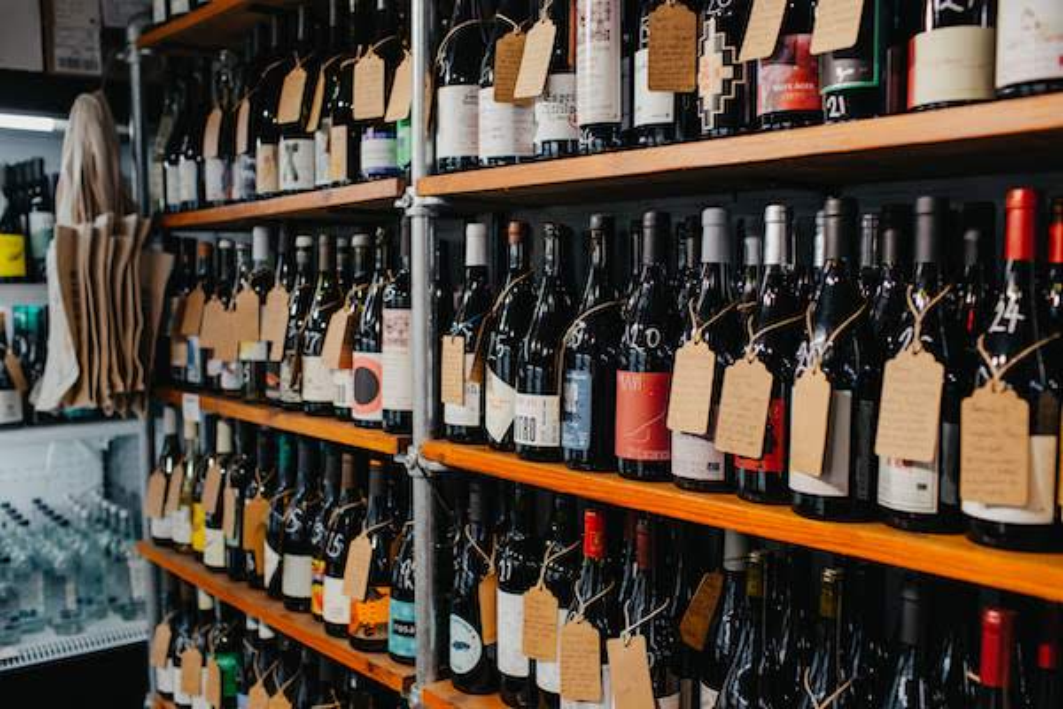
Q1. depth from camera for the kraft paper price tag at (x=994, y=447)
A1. about 126 cm

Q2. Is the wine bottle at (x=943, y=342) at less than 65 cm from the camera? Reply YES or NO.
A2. NO

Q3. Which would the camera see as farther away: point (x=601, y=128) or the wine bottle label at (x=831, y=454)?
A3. point (x=601, y=128)

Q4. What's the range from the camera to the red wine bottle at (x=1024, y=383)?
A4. about 132 cm

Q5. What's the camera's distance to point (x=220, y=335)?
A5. about 239 cm

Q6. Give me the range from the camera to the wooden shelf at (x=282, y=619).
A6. about 219 cm

